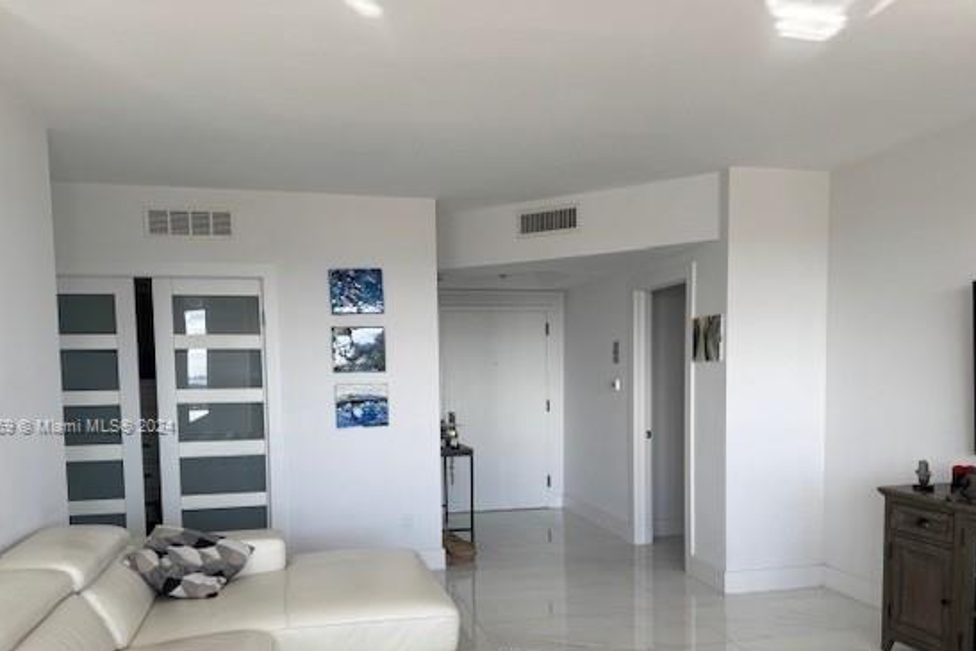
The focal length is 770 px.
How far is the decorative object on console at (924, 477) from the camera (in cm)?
361.3
